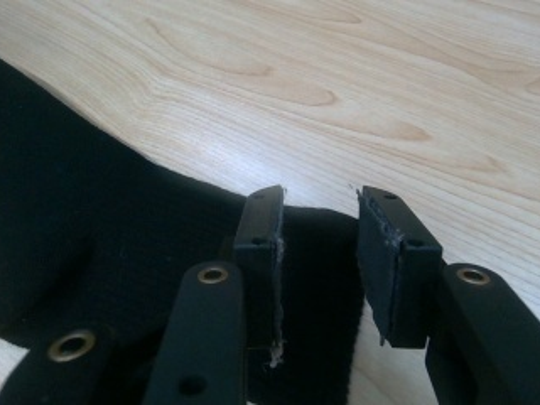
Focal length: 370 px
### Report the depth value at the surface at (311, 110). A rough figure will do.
8in

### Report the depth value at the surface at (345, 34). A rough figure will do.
8in

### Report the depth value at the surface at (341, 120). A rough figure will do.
7in

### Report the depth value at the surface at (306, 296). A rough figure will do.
5in

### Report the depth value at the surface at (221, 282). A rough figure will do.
3in

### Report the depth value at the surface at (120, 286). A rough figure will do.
6in

